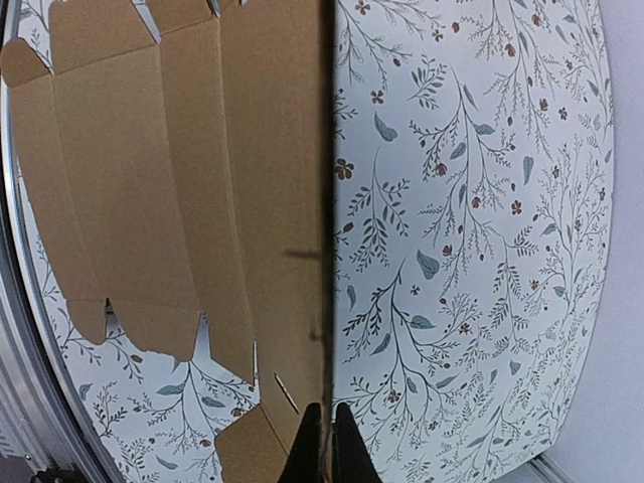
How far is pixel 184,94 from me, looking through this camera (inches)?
Roughly 7.7 in.
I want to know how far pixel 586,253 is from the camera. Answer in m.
0.384 m or so.
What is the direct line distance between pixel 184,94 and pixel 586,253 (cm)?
Estimated: 50.7 cm.
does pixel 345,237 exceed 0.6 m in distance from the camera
no
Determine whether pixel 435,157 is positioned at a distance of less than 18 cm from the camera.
no
